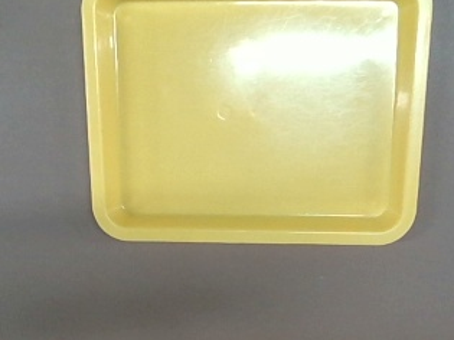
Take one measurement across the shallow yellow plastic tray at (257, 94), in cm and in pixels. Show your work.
Physical size ≈ 33.0 cm
Opposite edges: (88, 105), (423, 105)
Apparent size = 423 − 88 = 335 px
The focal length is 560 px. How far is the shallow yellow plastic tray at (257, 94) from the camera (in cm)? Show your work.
Depth = focal length × physical size / apparent size = 560 × 33.0 / 335 = 55.2 cm
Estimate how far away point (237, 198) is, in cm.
59.7
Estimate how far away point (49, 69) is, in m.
0.578
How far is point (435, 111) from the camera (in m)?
0.560
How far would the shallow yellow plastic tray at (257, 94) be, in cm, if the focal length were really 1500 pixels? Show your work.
Depth = focal length × physical size / apparent size = 1500 × 33.0 / 335 = 147.8 cm
